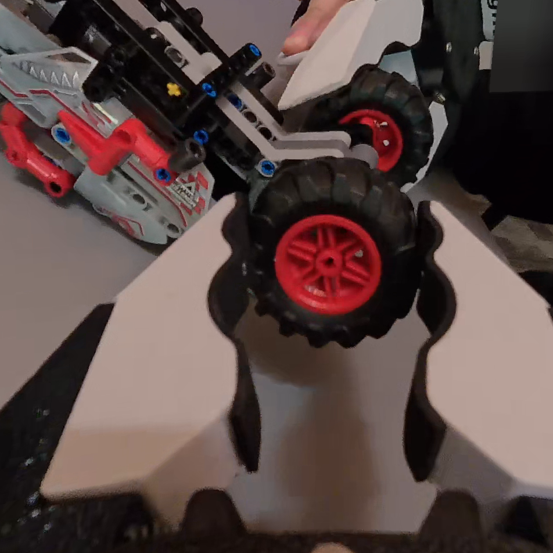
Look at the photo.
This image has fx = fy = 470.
Is the camera more than 17 cm away from point column 470, row 262? no
If you measured straight from the lego truck at pixel column 67, row 57 to point column 254, row 345 with a ruler, what would you get? 12.0 cm
The lego truck at pixel column 67, row 57 — depth? 15.5 cm
At what distance from the camera does point column 256, row 15 appear? 41.0 cm
